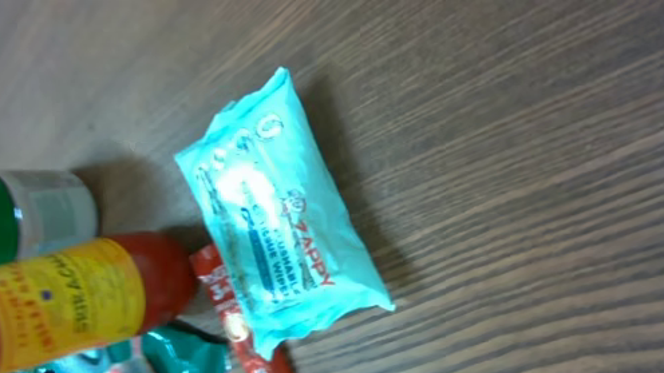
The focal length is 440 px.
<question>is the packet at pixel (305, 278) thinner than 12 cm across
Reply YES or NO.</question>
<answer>YES</answer>
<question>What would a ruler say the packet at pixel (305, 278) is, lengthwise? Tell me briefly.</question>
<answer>12 cm.</answer>
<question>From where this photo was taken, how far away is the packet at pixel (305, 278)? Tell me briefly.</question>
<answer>19 cm from the camera.</answer>
